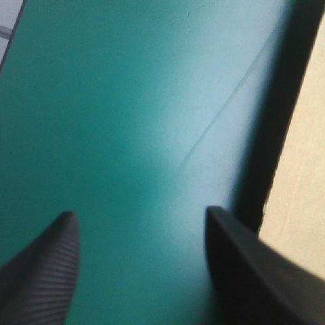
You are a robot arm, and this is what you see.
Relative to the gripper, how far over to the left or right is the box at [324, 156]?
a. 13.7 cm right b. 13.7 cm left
a
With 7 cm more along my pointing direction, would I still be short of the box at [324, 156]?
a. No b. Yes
b
